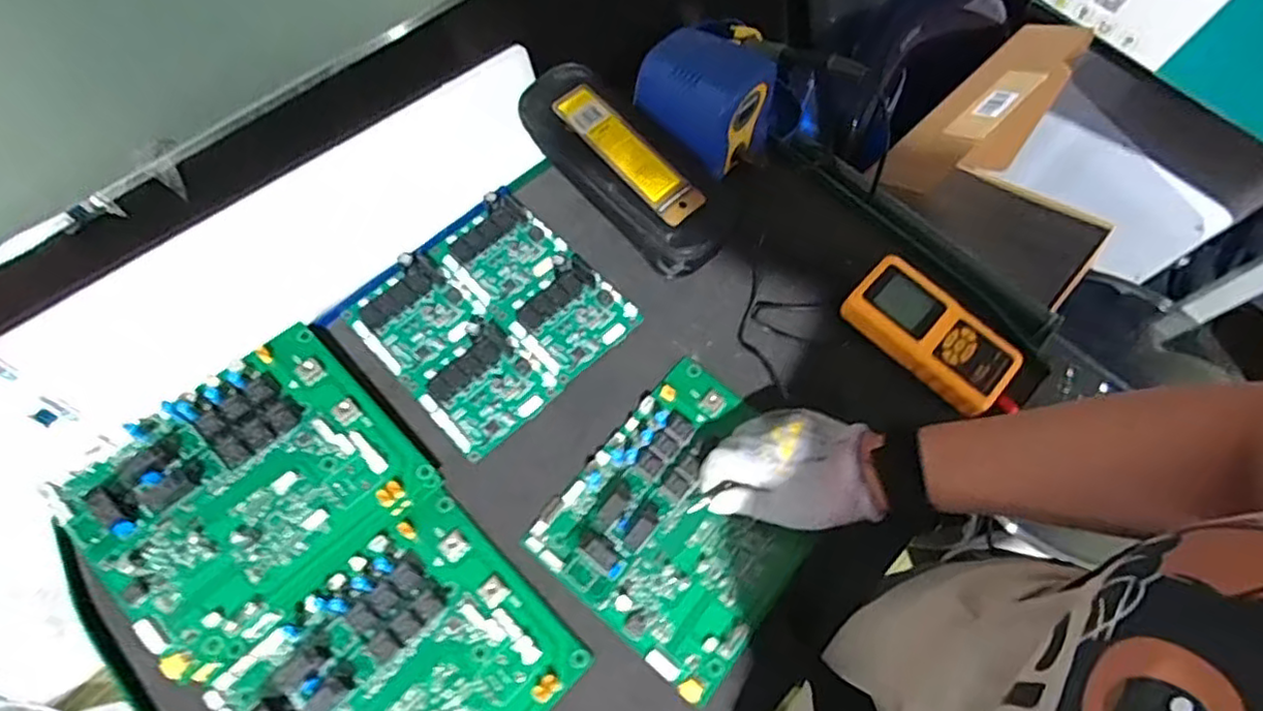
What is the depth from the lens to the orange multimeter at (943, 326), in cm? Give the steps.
Edges: (862, 279), (1004, 394)
Physical size across the line of sight ≈ 15.6 cm
Size in the image = √((1004 - 862)² + (394 - 279)²) = 183 px
Focal length ≈ 660 px
Distance = focal length · physical size / size in the image = 660 · 15.6 / 183 = 56.3 cm
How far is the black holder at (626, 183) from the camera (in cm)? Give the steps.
Edges: (538, 76), (715, 255)
Physical size across the line of sight ≈ 23.2 cm
Size in the image = √((715 - 538)² + (255 - 76)²) = 252 px
Distance = focal length · physical size / size in the image = 660 · 23.2 / 252 = 60.8 cm
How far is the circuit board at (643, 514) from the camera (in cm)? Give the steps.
Edges: (753, 408), (585, 605)
Physical size across the line of sight ≈ 19.6 cm
Size in the image = √((753 - 585)² + (605 - 408)²) = 259 px
Distance = focal length · physical size / size in the image = 660 · 19.6 / 259 = 49.9 cm
